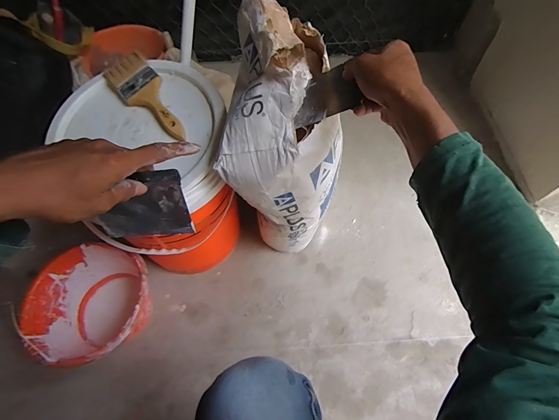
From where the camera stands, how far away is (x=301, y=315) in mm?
750

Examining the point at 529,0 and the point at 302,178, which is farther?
the point at 529,0

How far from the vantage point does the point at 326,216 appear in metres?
0.873

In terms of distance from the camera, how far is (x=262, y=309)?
2.472ft

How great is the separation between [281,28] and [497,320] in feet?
1.415

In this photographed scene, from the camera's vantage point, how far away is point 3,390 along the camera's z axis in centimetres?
65.7

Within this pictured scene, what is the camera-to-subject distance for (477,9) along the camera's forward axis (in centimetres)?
105.9

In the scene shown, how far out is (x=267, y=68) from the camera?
403 millimetres

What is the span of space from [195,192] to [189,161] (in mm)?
51

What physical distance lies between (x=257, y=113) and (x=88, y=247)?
1.710 ft

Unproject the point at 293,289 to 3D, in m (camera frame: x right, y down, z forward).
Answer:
(0.037, 0.203, 0.776)

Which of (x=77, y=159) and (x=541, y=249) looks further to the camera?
(x=77, y=159)

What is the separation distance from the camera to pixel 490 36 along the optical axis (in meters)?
1.001

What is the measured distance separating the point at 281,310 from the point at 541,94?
3.030ft

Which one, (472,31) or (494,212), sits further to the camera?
(472,31)

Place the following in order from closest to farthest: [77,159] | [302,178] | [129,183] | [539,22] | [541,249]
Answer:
[541,249], [77,159], [129,183], [302,178], [539,22]

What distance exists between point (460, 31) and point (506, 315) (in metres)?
1.309

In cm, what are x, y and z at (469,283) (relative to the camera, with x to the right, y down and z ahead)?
(16.6, 6.4, 26.5)

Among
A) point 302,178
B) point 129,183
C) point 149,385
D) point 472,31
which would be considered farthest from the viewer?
point 472,31

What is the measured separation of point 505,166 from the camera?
94.1 cm

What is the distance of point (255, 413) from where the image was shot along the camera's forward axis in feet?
0.953

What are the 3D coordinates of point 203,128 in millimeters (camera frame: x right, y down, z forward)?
(-130, -140, 521)

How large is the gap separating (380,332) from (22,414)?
0.793m
